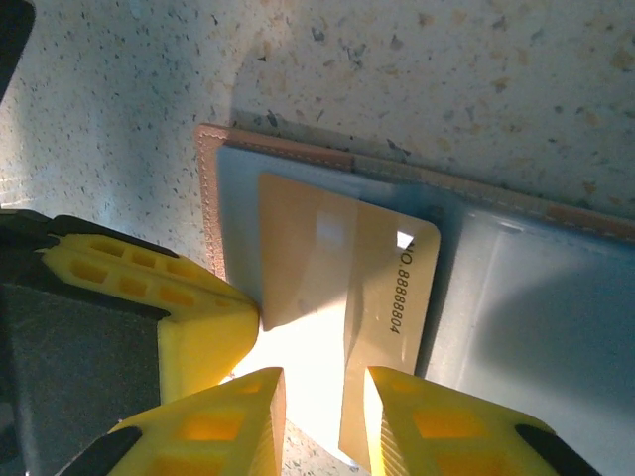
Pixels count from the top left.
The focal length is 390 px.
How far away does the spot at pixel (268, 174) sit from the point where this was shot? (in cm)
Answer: 10.8 cm
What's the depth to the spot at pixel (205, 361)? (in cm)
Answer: 10.9 cm
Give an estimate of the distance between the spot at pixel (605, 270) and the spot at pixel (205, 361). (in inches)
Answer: 3.8 in
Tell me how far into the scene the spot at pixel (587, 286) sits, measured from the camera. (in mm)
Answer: 70 mm
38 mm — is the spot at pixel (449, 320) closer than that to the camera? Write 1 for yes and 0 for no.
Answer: 0
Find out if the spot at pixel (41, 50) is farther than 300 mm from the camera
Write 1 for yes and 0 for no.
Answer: 0
